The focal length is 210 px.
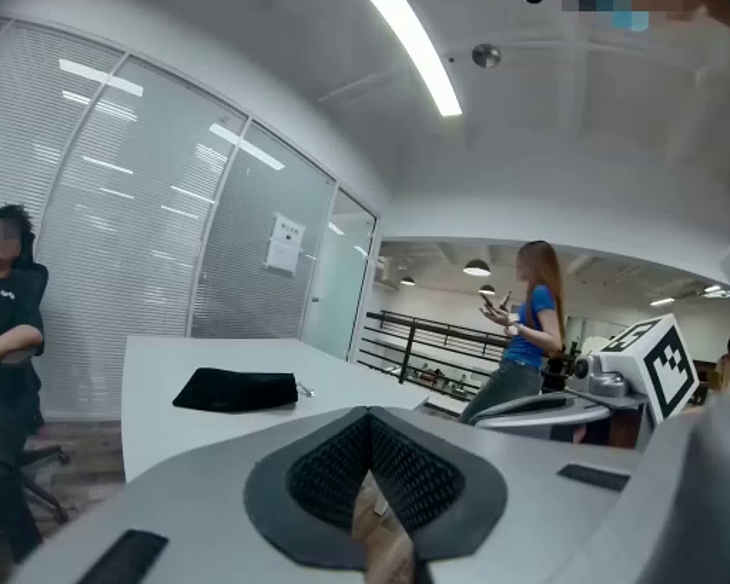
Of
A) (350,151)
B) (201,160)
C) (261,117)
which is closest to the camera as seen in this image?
(201,160)

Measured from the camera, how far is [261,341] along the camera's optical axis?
3.891 feet

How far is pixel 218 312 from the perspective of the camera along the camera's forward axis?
1.41 m

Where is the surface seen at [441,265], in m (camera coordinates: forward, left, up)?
(5.399, -1.977, 0.698)

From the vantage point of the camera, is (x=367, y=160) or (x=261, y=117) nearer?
(x=261, y=117)

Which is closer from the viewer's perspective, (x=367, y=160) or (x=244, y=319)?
(x=244, y=319)

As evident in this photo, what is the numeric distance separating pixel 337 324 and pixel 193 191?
1921 mm

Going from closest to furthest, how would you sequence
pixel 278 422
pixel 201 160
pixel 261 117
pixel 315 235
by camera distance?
1. pixel 278 422
2. pixel 201 160
3. pixel 261 117
4. pixel 315 235

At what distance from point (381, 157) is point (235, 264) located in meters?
2.49

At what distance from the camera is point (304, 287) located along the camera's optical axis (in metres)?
2.06

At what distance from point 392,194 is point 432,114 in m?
1.30

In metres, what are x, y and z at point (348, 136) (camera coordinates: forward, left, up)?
(2.272, 0.203, 1.867)

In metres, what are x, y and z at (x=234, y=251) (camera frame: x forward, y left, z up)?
(1.468, 0.971, 0.310)

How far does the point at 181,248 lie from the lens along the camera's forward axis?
1.16 meters

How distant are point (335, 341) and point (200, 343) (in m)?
1.78

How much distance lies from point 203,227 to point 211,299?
1.674 feet

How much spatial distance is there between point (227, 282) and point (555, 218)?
313.9 cm

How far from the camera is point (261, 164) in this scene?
4.996 ft

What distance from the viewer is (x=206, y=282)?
1319 mm

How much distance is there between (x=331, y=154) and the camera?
83.13 inches

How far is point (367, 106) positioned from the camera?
2.37 m

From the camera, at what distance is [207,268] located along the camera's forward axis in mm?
1317
